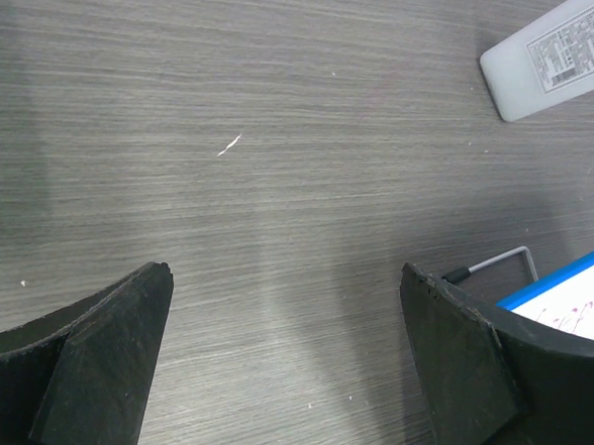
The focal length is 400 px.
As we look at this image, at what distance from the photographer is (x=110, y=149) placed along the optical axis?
0.863ft

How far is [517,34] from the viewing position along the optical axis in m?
0.356

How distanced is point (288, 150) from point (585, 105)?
0.379 meters

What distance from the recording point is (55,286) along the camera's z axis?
0.241m

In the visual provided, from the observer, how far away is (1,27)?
0.248 m

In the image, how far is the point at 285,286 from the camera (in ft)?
0.973

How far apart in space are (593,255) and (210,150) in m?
0.247

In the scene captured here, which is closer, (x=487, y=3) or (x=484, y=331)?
(x=484, y=331)

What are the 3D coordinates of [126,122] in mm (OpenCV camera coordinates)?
(-116, -68, 269)

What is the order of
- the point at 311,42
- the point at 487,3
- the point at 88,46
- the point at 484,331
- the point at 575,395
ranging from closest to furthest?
1. the point at 575,395
2. the point at 484,331
3. the point at 88,46
4. the point at 311,42
5. the point at 487,3

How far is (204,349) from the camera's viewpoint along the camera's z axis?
270mm

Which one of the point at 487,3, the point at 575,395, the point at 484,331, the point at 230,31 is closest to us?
the point at 575,395

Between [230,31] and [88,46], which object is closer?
[88,46]

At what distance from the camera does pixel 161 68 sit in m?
0.282

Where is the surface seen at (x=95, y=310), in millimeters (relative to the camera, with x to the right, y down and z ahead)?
(-51, 22, 99)

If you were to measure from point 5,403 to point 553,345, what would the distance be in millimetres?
94

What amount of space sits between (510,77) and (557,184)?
0.133 meters

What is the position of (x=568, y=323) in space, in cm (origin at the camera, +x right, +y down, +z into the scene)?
(16.8, 6.2, 24.3)

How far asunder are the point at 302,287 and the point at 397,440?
0.150 meters

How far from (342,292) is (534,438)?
24.4 cm

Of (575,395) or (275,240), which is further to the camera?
(275,240)

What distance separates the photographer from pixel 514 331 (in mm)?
83

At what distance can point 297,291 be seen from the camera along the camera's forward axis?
0.300 metres
